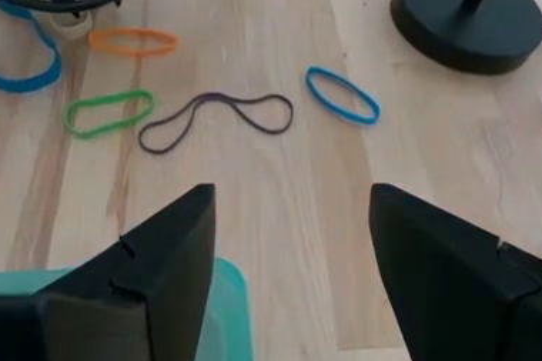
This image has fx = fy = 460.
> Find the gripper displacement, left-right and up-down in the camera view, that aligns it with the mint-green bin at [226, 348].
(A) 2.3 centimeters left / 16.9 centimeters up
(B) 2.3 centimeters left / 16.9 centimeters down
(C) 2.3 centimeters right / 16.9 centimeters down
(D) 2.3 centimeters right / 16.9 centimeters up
(B) 2.3 centimeters left / 16.9 centimeters down
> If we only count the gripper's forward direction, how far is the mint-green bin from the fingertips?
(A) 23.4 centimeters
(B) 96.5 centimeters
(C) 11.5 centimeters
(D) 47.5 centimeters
(C) 11.5 centimeters
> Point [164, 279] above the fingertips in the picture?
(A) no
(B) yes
(A) no
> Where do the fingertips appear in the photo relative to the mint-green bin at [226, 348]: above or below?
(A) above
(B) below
(A) above
